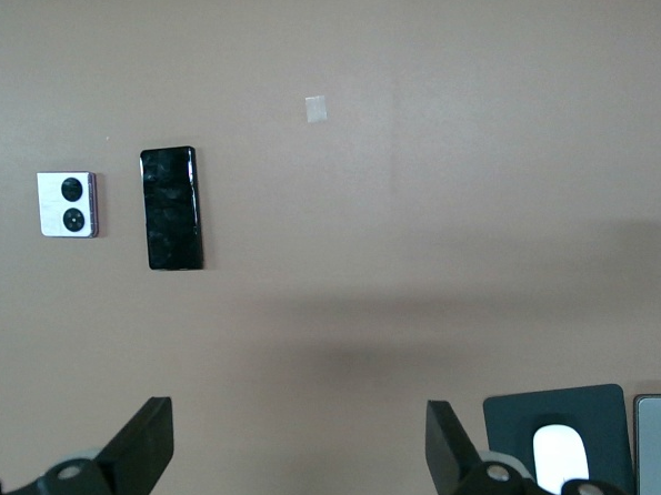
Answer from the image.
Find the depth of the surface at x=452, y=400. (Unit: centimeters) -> I'd estimate 53.9 cm.
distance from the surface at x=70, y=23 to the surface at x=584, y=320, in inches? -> Somewhere around 29.2 in.
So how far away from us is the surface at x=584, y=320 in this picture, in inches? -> The depth is 20.0 in.
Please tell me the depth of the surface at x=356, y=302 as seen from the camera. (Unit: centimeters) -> That's 54.2 cm.
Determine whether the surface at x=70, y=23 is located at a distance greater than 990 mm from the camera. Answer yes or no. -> No
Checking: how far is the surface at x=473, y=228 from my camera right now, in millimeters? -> Estimated at 513 mm.
